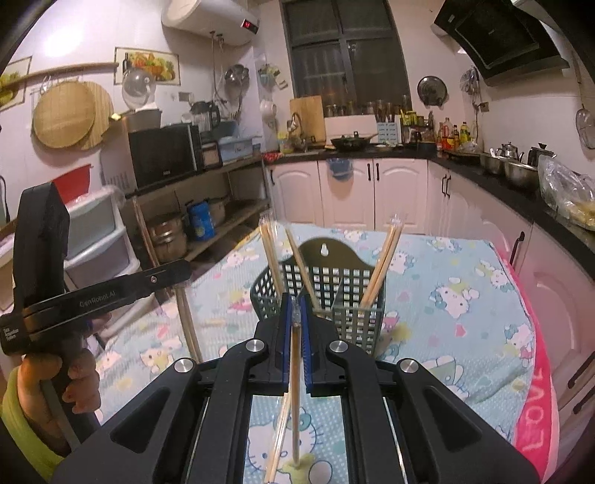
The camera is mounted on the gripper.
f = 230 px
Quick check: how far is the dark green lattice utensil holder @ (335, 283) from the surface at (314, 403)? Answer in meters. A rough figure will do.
0.2 m.
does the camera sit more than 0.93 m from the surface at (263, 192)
Yes.
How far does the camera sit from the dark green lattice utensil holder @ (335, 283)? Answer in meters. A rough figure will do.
0.3 m.
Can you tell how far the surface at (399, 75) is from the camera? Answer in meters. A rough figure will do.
1.5 m.
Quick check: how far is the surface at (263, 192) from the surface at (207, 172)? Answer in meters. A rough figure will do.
0.7 m.
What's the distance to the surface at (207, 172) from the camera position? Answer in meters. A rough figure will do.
1.2 m.
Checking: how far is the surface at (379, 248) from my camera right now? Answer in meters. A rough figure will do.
0.6 m.
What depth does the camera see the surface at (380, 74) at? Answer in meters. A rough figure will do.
1.6 m.
